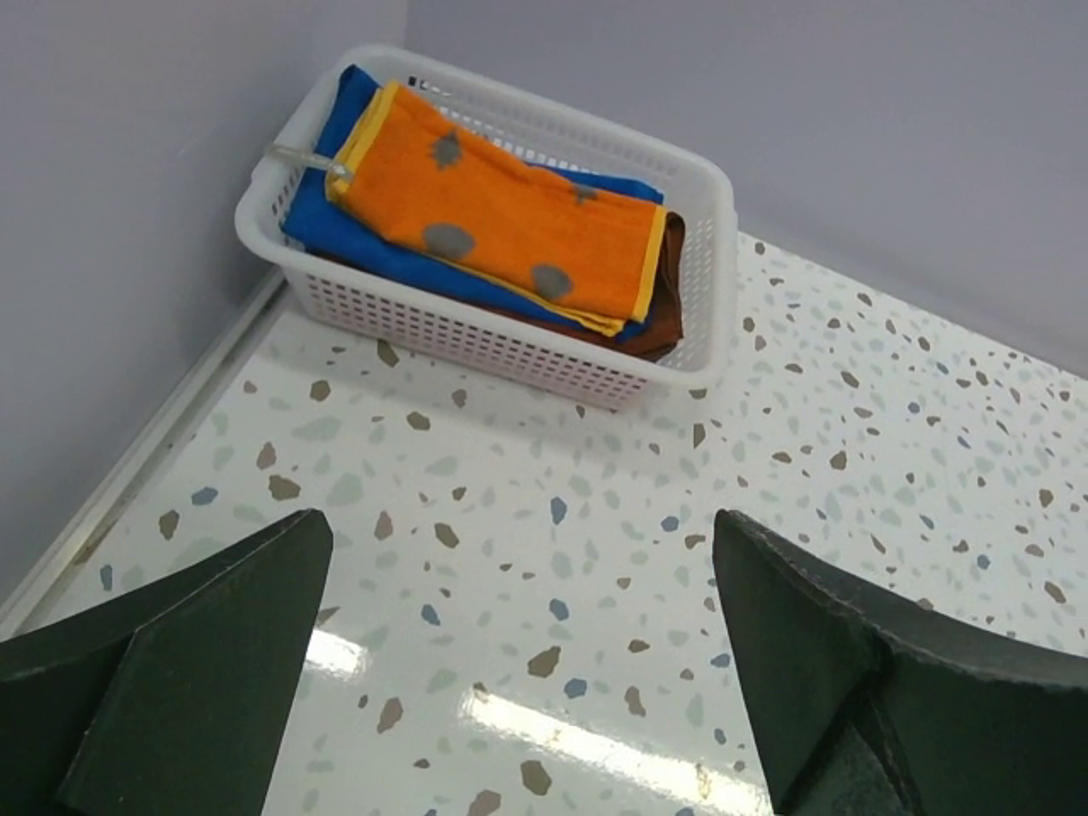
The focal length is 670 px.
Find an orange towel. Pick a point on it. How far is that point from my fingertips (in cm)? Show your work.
Where the fingertips would meet: at (518, 523), depth ≈ 14.8 cm
Orange towel: at (447, 196), depth ≈ 51.5 cm
Ahead = object depth - fingertip depth = 51.5 - 14.8 = 36.7 cm
Right of the fingertips ≈ -7.5 cm
Down from the fingertips ≈ -19.3 cm
Total distance = √(ahead² + right² + down²) = √(36.7² + (-7.5)² + (-19.3)²) = 42.1 cm
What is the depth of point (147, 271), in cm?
42.4
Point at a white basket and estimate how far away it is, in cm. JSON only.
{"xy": [541, 131], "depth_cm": 58.5}
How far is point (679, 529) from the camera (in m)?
0.510
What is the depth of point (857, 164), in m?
0.669
